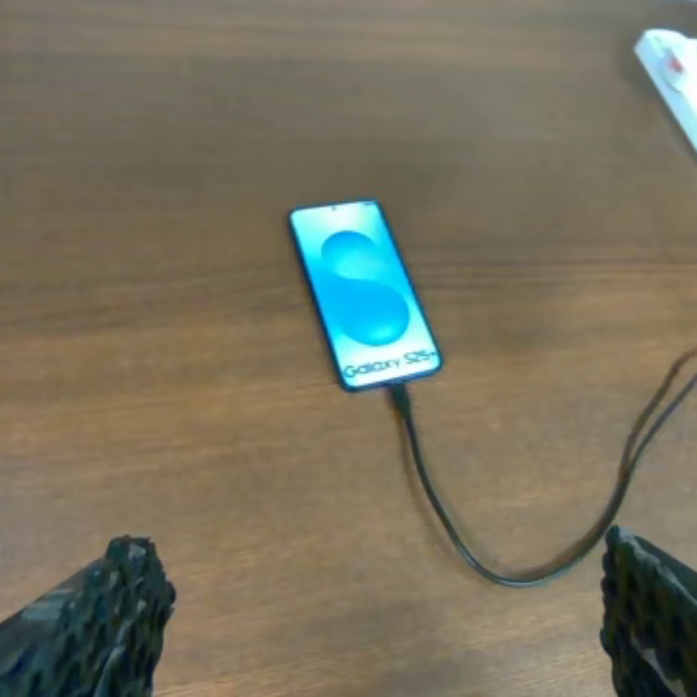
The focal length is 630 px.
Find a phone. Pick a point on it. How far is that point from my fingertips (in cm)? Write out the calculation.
Where the fingertips would meet: at (384, 572), depth ≈ 9.5 cm
Phone: at (382, 345), depth ≈ 44.6 cm
Ahead = object depth − fingertip depth = 44.6 − 9.5 = 35.1 cm
Right of the fingertips ≈ -0.5 cm
Down from the fingertips ≈ -3.7 cm
Distance = √(ahead² + right² + down²) = √(35.1² + (-0.5)² + (-3.7)²) = 35.3 cm
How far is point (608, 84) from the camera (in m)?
0.683
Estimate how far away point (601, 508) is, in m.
0.433
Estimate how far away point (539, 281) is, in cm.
52.0
